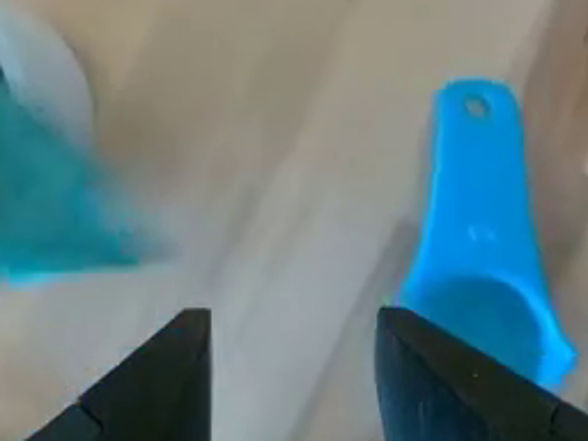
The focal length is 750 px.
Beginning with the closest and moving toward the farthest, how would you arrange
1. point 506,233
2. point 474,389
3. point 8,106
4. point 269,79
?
1. point 474,389
2. point 8,106
3. point 506,233
4. point 269,79

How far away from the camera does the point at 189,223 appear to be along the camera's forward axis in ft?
0.999

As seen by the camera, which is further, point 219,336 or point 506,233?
point 219,336

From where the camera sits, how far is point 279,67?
297 mm

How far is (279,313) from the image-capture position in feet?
1.010

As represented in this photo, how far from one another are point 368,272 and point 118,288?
104mm

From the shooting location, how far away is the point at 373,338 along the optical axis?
12.14 inches

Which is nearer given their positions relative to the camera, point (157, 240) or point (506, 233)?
point (506, 233)

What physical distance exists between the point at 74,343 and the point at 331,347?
0.109 m

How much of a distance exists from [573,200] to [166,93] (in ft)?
0.547

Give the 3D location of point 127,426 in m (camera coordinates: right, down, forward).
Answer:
(-0.016, 0.019, 0.068)

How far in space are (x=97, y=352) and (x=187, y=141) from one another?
0.098 metres

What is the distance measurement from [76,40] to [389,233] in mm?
149

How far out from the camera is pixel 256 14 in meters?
0.294

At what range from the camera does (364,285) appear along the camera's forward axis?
0.306 meters

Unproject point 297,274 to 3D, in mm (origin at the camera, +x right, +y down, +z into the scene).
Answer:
(1, 22, 306)

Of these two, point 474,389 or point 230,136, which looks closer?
point 474,389

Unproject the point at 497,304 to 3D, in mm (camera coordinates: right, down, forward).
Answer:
(74, 31, 279)

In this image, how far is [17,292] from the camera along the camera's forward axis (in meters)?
0.309

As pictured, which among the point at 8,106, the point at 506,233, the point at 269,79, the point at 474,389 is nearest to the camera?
the point at 474,389

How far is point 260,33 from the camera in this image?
29.5 cm

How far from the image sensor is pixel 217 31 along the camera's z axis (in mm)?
295

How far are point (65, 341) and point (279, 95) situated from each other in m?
0.137
